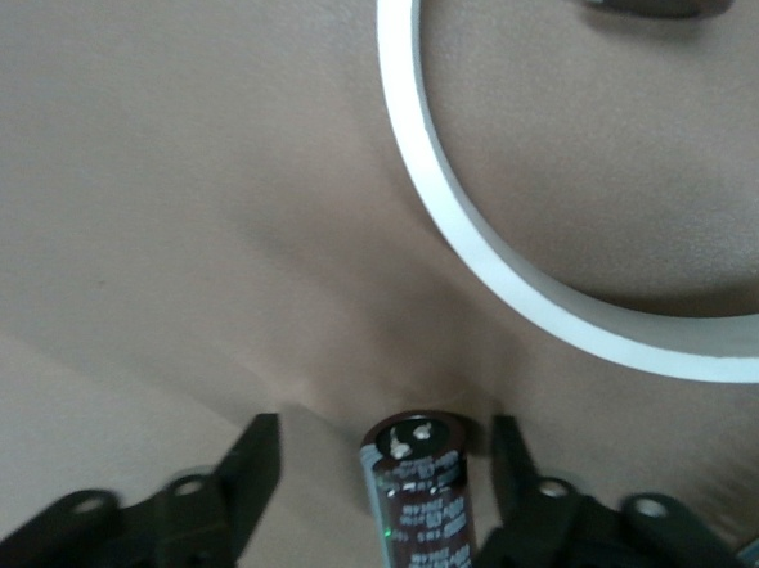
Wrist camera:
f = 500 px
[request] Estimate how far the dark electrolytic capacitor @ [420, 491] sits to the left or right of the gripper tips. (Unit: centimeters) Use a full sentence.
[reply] Centering the tool tip on the dark electrolytic capacitor @ [420, 491] calls for a sideways translation of 1.2 centimeters right.
